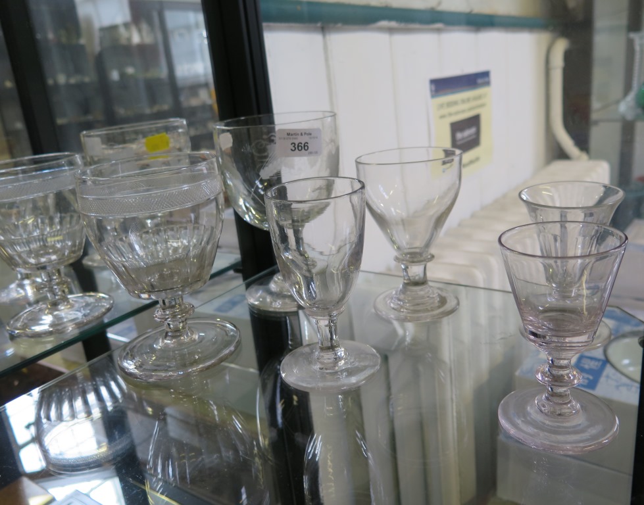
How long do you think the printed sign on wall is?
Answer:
The real-world length of the printed sign on wall comes to approximately 0.28 metres.
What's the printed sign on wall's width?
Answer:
Side to side, the width of the printed sign on wall is about 0.18 metres.
